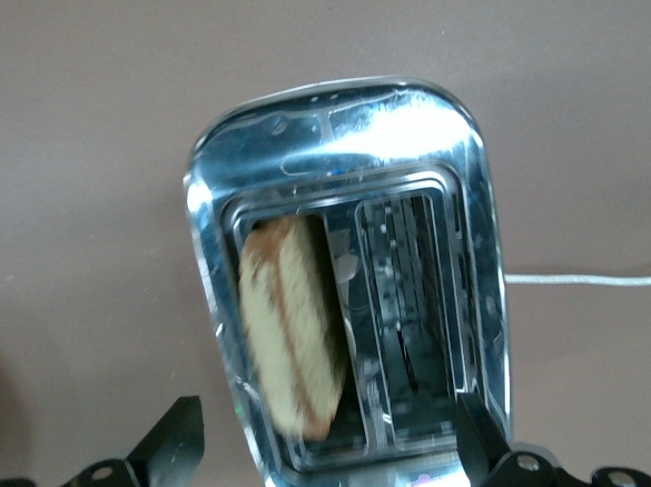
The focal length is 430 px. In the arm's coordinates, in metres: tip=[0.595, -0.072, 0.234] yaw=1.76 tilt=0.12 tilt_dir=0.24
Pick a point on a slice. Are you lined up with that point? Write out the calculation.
Slice: pixel (293, 321)
Spot straight below the gripper: (336, 327)
Offset right in the picture ≈ -0.017 m
Offset up in the picture ≈ 0.019 m
Picture right, in the arm's axes = (cos(yaw), sin(yaw)) = (cos(1.76), sin(1.76)) = (-0.188, 0.982)
Picture up, in the arm's axes = (-sin(yaw), cos(yaw)) = (-0.982, -0.188)
Move = offset right × picture right + offset up × picture up = -0.017 × (-0.188, 0.982) + 0.019 × (-0.982, -0.188) = (-0.015, -0.020) m
Target = tip + move = (0.595, -0.072) + (-0.015, -0.020) = (0.580, -0.092) m
Length of the move = √((-0.015)² + (-0.020)²) = 0.025 m
Lined up (within 0.02 m)? 0.025 ≥ 0.02, so no
